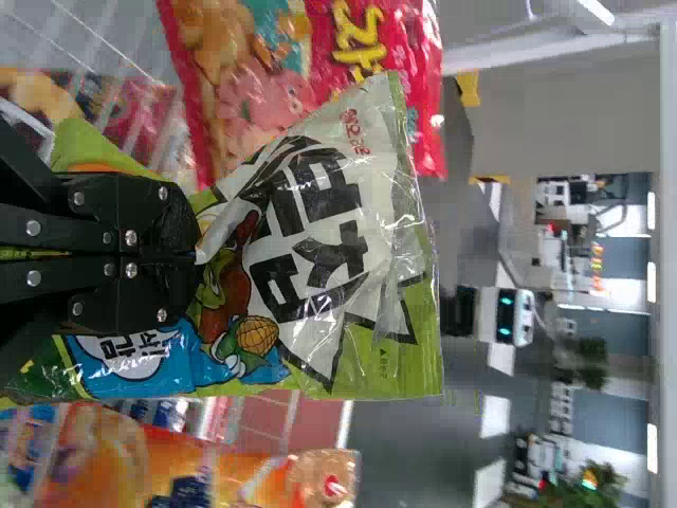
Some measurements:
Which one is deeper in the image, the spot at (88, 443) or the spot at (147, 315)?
the spot at (88, 443)
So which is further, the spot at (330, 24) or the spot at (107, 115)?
the spot at (107, 115)
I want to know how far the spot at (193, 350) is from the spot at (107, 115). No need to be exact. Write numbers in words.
thirty-six centimetres
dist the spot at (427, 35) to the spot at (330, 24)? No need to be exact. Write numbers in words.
nine centimetres
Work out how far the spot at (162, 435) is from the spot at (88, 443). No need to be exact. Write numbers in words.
five centimetres
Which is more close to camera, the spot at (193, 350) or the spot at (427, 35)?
the spot at (193, 350)
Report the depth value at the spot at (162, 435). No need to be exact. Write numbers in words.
twenty-nine centimetres
